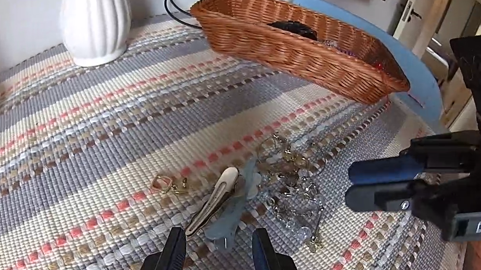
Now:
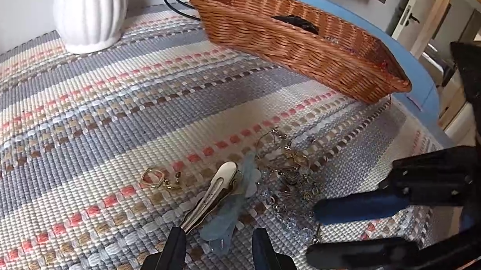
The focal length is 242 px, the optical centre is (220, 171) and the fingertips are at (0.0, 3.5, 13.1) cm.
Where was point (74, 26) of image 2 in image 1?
[81, 40]
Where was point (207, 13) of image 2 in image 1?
[208, 24]
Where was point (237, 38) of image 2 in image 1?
[238, 46]
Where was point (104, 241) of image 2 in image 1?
[118, 242]
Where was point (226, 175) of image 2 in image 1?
[229, 179]
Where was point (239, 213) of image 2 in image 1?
[241, 214]
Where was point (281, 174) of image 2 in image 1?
[281, 177]
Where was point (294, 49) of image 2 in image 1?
[293, 54]
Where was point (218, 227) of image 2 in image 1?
[222, 227]
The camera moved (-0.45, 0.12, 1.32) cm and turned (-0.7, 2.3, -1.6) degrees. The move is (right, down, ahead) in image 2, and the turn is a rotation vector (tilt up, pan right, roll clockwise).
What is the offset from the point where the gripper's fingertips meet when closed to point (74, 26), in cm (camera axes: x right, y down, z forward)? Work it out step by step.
Match in image 1: (81, 40)
Lens distortion: too large to triangulate
Depth by eye ≈ 19.4 cm
Right of the camera ≈ -16.0 cm
Down from the camera ≈ -15.9 cm
From the fingertips = (right, down, depth) - fingertips = (-16.0, -15.9, 19.4) - (0.0, 3.5, 13.1) = (-16.0, -19.4, 6.3) cm
If I closed now, would that point be between the fingertips? no
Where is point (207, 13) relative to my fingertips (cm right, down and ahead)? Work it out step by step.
Match in image 1: (208, 24)
Lens distortion: too large to triangulate
Depth by eye ≈ 23.0 cm
Right of the camera ≈ -1.4 cm
Down from the camera ≈ -17.8 cm
From the fingertips = (right, down, depth) - fingertips = (-1.4, -17.8, 23.0) - (0.0, 3.5, 13.1) = (-1.4, -21.3, 9.9) cm
If I closed now, would that point be between the fingertips? no
